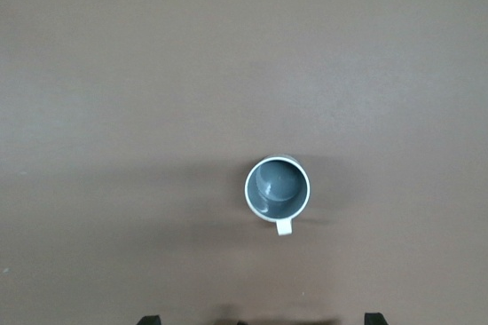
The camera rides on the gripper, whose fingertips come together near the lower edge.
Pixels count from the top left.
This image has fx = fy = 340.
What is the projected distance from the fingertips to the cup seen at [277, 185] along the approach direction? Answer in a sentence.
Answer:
Along the gripper's pointing direction, the cup seen at [277, 185] lies ahead of the fingertips by 370 millimetres.
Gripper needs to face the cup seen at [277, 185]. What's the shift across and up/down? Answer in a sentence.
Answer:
The planar move that aligns the end effector with the cup seen at [277, 185] is 1 millimetre to the right and 32 millimetres up.
